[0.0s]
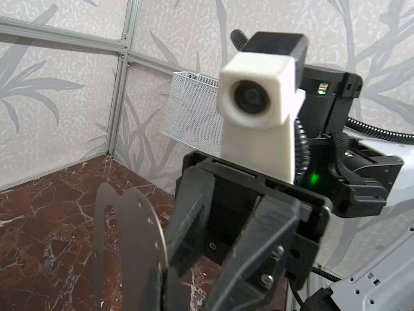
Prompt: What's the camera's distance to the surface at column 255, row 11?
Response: 666 mm.

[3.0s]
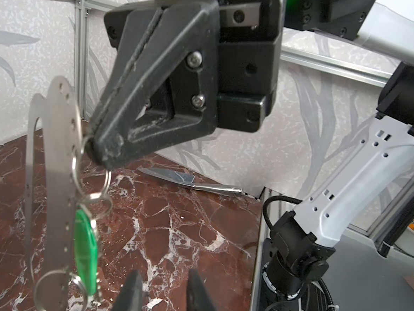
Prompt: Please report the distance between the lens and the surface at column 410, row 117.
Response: 359 mm.

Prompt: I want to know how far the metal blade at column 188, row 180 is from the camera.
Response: 688 mm.

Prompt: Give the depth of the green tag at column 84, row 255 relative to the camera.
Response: 91 mm.

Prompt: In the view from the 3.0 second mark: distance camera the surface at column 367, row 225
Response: 757 mm.

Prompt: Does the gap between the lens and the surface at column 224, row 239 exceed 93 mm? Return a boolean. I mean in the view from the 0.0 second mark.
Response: True

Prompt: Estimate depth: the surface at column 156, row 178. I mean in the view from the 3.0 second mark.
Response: 663 mm.

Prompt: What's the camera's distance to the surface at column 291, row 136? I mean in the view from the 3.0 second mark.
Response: 715 mm.

